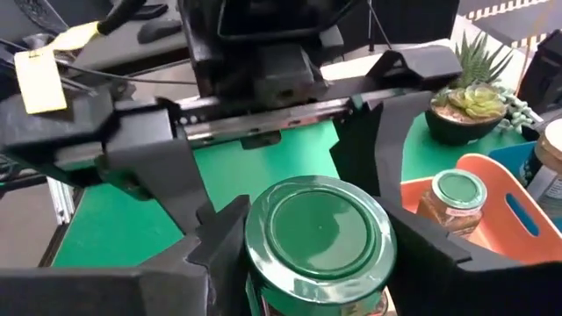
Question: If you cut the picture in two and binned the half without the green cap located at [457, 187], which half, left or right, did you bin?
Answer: left

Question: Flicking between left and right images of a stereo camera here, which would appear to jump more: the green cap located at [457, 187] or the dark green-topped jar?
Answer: the dark green-topped jar

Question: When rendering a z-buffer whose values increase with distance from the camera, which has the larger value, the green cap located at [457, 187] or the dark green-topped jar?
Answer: the green cap

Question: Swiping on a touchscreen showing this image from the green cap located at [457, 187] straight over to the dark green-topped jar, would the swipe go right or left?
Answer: left

